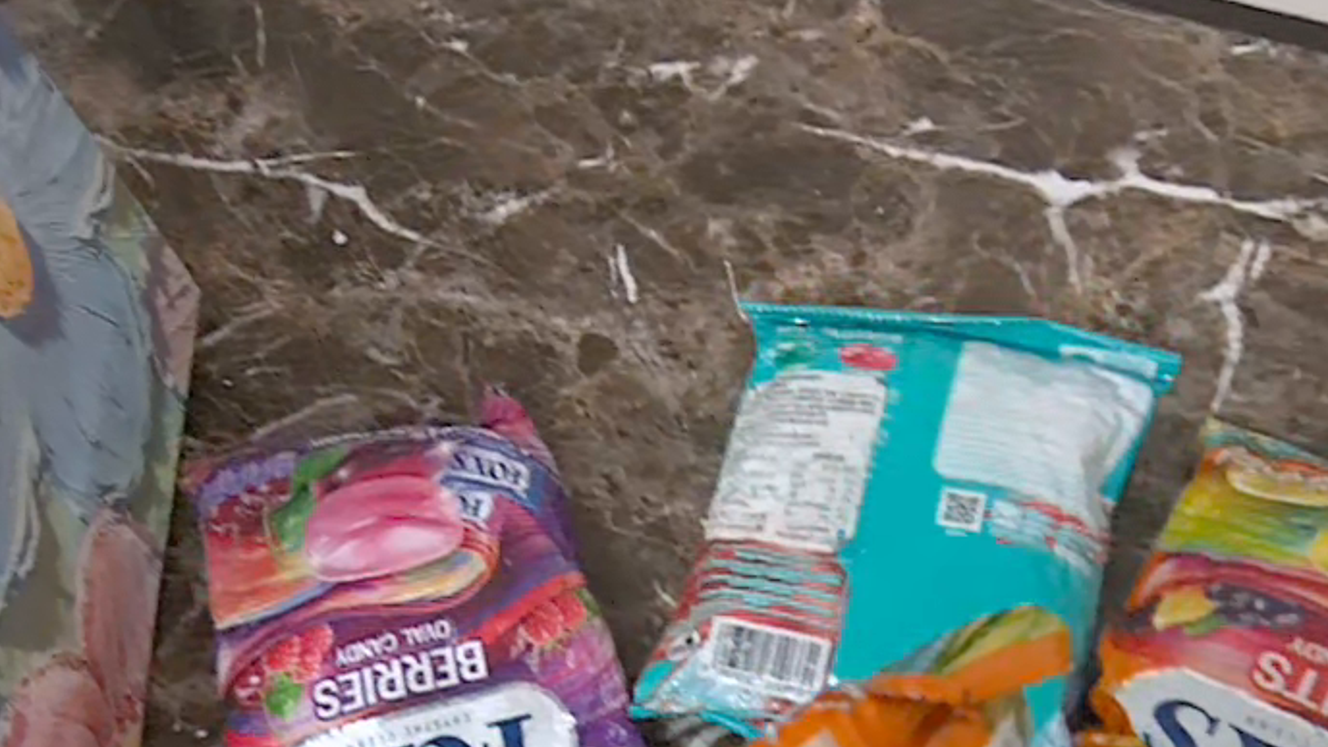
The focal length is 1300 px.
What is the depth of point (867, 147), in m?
0.50
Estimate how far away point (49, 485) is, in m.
0.38
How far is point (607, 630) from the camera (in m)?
0.42
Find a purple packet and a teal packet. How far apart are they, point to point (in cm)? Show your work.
Purple packet: pixel (415, 653), depth ≈ 38.6 cm
Teal packet: pixel (931, 444), depth ≈ 38.3 cm
Difference in the image plane ≈ 16.3 cm
Depth difference = 38.6 - 38.3 = 0.3 cm
Distance = sqrt(difference in the image plane^2 + depth difference^2) = sqrt(16.3^2 + 0.3^2) = 16.3 cm
